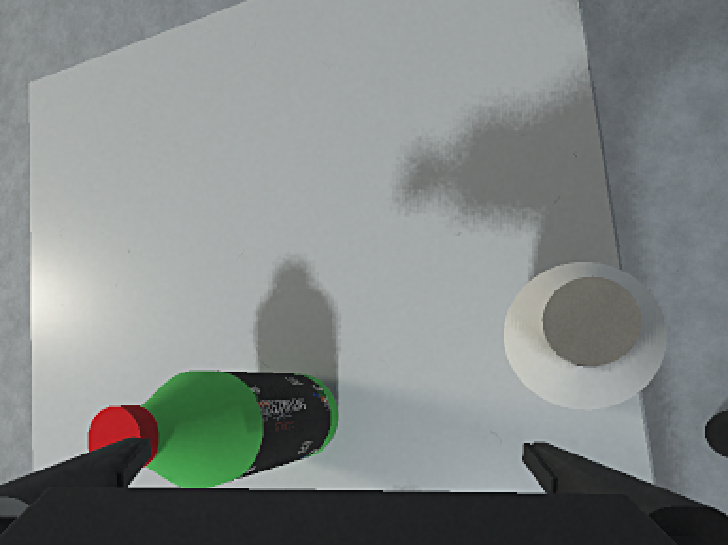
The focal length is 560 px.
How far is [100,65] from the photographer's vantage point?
0.556 metres

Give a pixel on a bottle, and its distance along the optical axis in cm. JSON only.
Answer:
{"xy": [585, 336], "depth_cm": 19.2}

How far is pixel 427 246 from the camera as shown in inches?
16.54

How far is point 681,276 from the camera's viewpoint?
3.810 ft

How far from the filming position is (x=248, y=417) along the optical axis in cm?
28.9

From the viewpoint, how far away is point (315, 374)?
1.402 ft

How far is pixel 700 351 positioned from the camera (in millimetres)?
1125

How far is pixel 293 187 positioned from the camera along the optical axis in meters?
0.464

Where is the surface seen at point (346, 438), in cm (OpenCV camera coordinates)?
(-1.5, 12.7, 41.0)

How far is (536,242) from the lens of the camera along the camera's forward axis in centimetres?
39.7
